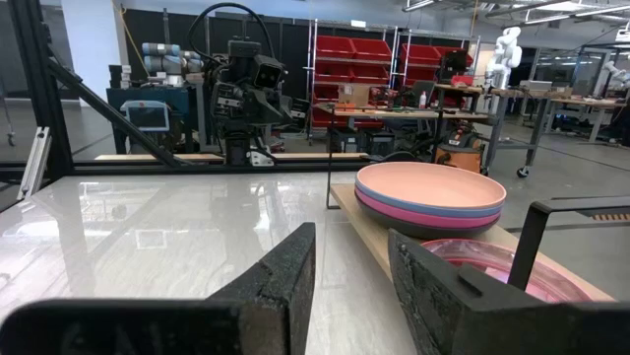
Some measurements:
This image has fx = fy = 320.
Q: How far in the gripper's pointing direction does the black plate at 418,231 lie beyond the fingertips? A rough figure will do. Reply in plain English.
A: To be level with the black plate at 418,231, the gripper must still advance 23 centimeters.
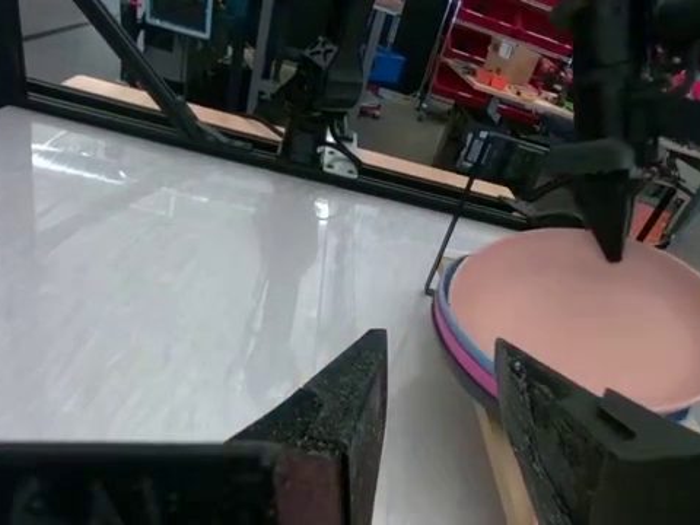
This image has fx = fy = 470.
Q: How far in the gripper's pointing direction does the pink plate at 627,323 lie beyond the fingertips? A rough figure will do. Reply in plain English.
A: To be level with the pink plate at 627,323, the gripper must still advance 23 centimeters.
